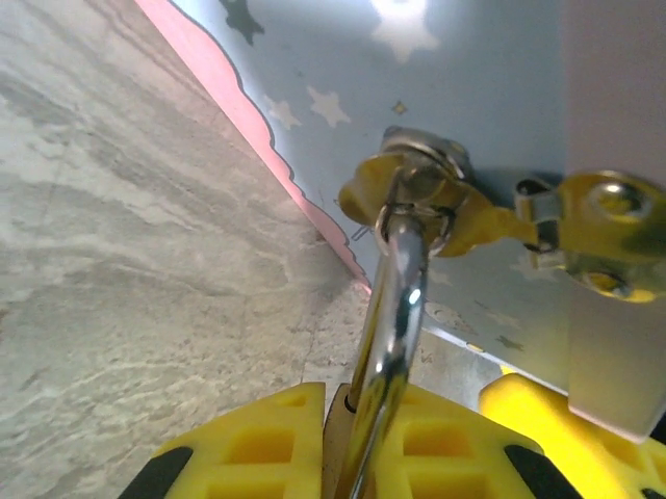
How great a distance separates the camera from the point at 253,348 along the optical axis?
0.323 feet

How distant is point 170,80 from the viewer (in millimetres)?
67

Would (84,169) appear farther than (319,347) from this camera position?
No

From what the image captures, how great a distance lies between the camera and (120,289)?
71 millimetres

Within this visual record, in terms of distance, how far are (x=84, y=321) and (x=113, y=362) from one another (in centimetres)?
1.0

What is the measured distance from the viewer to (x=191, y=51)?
61 mm

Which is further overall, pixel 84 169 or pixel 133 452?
pixel 133 452

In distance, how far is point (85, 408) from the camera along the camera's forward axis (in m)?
0.07

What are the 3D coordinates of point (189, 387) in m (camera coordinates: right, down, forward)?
(-0.032, 0.030, 0.088)

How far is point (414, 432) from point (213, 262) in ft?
0.16

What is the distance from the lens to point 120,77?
0.06 m

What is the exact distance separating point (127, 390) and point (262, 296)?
3.3 cm

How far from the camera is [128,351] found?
75mm

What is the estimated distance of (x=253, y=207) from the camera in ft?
0.28

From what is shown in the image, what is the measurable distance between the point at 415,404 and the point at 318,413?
0.72 inches

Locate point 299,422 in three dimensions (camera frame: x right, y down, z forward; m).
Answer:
(-0.007, 0.030, 0.070)

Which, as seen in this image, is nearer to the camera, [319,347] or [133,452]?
[133,452]
